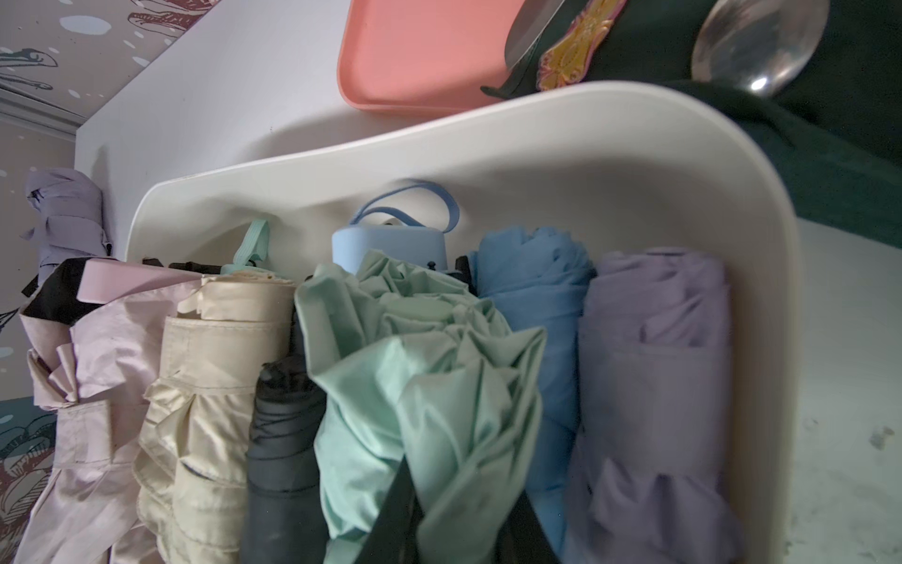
- hand lateral shift for the spoon @ (759, 38): right 120mm
- gripper advance to level with the spoon @ (759, 38): 89mm
